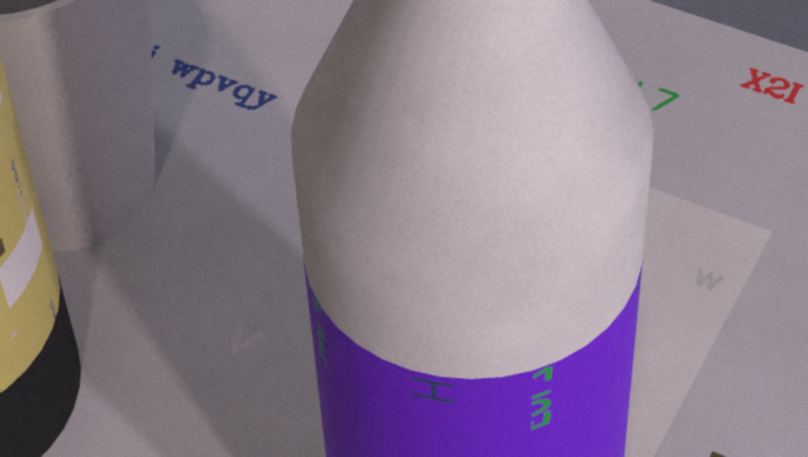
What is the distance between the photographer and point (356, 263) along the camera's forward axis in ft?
1.329

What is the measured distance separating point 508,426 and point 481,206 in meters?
0.069

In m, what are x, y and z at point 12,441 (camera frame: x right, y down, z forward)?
(-0.113, 0.062, 0.576)

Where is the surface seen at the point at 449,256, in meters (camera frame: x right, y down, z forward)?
(0.009, 0.006, 0.393)

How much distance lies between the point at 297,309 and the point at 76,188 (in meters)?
0.078

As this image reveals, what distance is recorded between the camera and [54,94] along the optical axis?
1.894ft

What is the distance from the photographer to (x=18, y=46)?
55.6 centimetres

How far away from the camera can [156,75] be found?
2.270 feet

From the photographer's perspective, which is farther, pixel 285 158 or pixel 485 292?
pixel 285 158

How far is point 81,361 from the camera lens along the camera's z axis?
0.614 m

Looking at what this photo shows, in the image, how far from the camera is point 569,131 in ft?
1.269

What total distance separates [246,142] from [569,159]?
0.967 feet

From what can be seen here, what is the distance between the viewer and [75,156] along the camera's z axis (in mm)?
604

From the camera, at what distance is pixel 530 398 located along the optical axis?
0.430 meters

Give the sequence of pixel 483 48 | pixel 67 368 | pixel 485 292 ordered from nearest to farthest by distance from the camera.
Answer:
pixel 483 48
pixel 485 292
pixel 67 368

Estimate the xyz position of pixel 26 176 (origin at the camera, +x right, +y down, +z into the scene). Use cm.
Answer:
(-10.2, -1.4, 53.8)

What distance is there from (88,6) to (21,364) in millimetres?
102

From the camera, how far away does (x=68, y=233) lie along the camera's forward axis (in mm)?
635

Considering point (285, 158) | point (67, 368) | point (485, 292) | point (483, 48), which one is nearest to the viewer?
point (483, 48)

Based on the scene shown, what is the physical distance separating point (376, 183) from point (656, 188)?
274 millimetres

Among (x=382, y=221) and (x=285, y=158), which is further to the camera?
(x=285, y=158)

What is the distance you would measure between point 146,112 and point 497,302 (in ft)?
0.813

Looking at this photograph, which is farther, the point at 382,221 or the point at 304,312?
the point at 304,312
